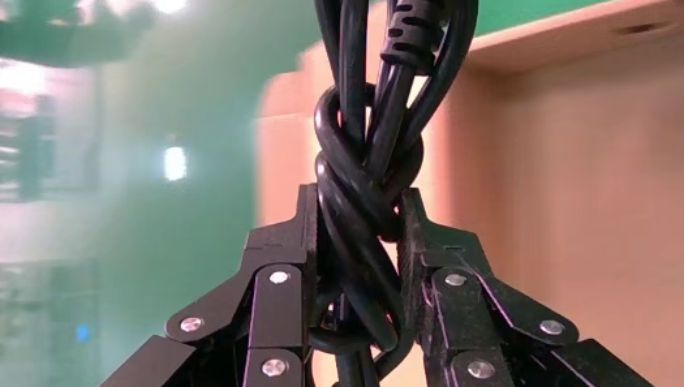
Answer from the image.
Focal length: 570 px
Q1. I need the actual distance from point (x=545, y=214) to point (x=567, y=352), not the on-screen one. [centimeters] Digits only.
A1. 23

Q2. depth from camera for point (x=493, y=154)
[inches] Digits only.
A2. 13

